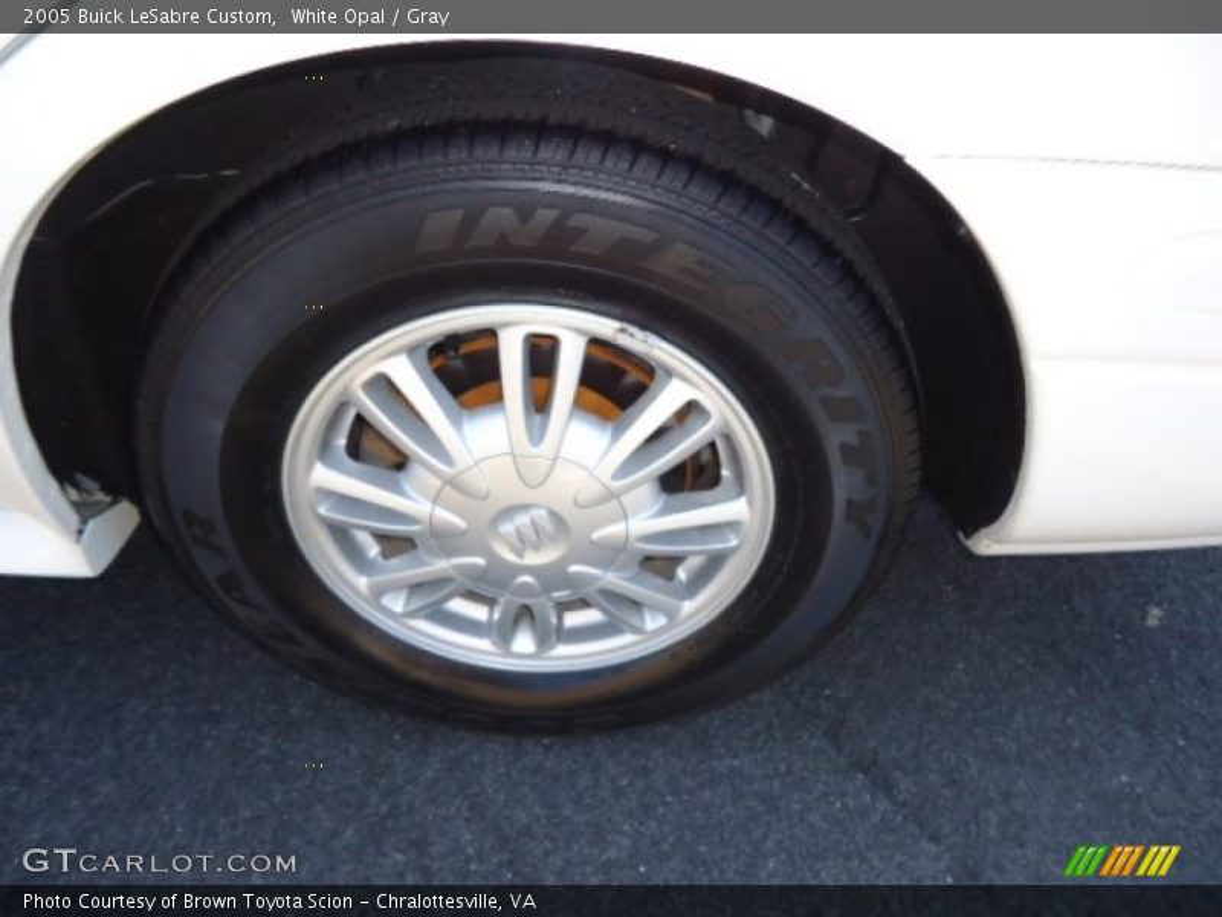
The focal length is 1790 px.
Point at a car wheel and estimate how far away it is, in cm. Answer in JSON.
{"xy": [524, 424], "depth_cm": 150.0}
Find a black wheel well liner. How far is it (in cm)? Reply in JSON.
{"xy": [211, 171], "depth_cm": 151.8}
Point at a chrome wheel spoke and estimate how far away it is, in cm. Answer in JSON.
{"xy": [521, 396], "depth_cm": 148.7}
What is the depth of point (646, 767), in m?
1.703
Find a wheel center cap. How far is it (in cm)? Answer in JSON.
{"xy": [529, 528], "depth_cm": 156.2}
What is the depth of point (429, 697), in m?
1.668
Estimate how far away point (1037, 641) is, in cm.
186.0
